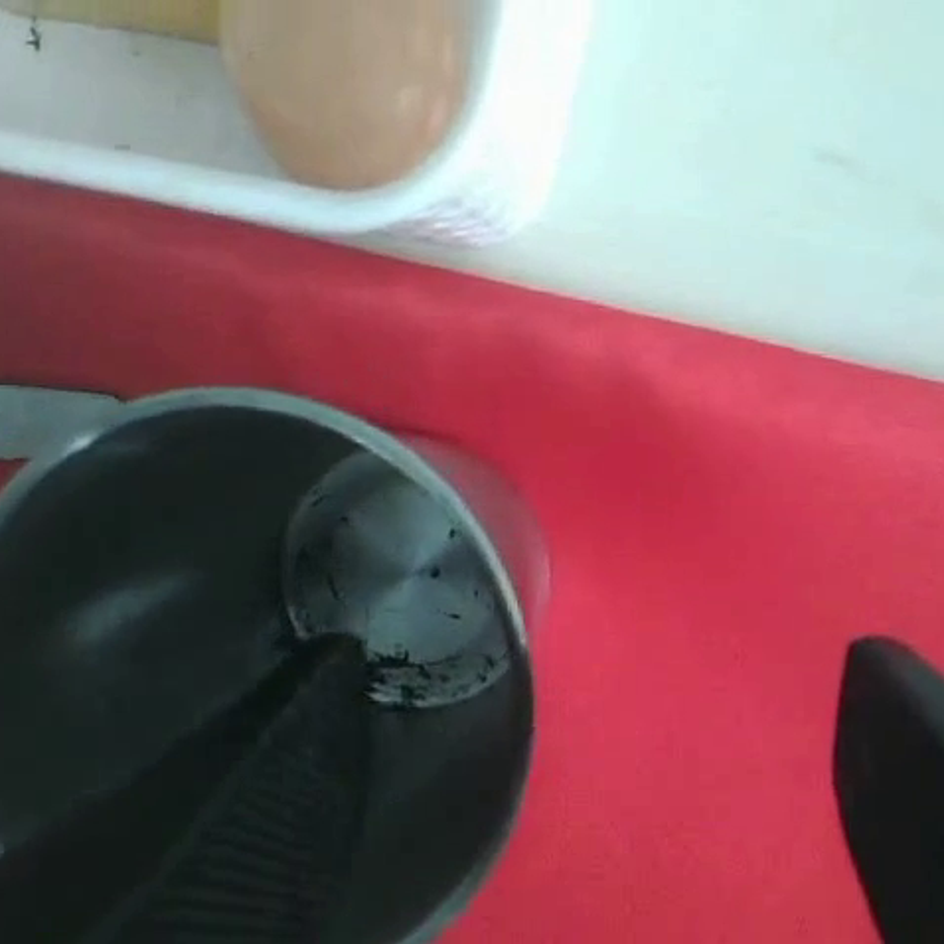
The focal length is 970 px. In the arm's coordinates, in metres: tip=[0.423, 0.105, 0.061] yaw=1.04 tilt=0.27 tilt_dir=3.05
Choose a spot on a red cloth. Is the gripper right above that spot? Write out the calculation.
Red cloth: pixel (755, 504)
Where the gripper would land: (632, 561)
Error right in the picture ≈ 0.023 m
Error up in the picture ≈ 0.012 m
Picture right, in the arm's axes = (cos(yaw), sin(yaw)) = (cos(1.04), sin(1.04)) = (0.506, 0.862)
Picture up, in the arm's axes = (-sin(yaw), cos(yaw)) = (-0.862, 0.506)
Move = error right × picture right + error up × picture up = 0.023 × (0.506, 0.862) + 0.012 × (-0.862, 0.506) = (0.001, 0.026) m
New position = tip + move = (0.423, 0.105) + (0.001, 0.026) = (0.424, 0.131) m
Distance to move = √(0.001² + 0.026²) = 0.026 m
Lined up (within 0.02 m)? 0.026 ≥ 0.02, so no
